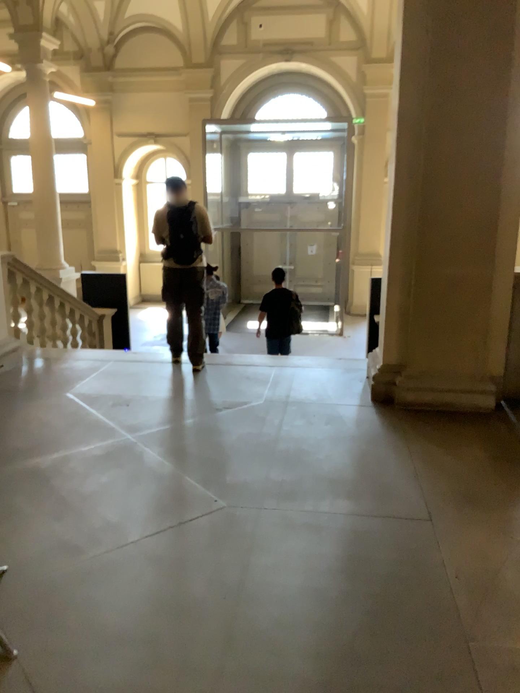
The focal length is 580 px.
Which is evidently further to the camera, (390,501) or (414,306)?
(414,306)

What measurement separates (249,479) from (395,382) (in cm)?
172

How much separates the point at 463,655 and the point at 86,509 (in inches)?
73.0

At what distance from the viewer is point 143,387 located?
4906 mm

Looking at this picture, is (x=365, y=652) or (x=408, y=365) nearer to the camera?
(x=365, y=652)

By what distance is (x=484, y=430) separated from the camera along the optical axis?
13.1 feet

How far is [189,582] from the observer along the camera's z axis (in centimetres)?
239

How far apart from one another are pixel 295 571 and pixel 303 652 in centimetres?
46

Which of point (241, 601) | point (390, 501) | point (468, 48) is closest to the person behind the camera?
point (241, 601)

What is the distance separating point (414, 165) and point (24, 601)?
358 cm

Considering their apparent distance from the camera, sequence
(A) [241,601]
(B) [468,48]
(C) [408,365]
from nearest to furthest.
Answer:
(A) [241,601] < (B) [468,48] < (C) [408,365]

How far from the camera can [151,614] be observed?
2.19 m

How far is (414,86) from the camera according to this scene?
160 inches

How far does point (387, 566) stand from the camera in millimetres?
2492

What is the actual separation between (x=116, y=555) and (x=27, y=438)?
1570 millimetres

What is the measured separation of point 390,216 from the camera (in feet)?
14.3

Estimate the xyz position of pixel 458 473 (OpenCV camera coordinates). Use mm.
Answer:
(1140, 774, 3330)

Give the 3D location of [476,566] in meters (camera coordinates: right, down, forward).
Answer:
(0.94, 0.98, 2.50)

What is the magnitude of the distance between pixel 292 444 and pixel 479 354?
167 centimetres

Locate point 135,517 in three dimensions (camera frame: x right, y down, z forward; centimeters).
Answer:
(-61, 88, 288)

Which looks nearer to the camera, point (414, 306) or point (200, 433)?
point (200, 433)

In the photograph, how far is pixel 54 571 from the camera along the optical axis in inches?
96.2

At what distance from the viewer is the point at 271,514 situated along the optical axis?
2.92m
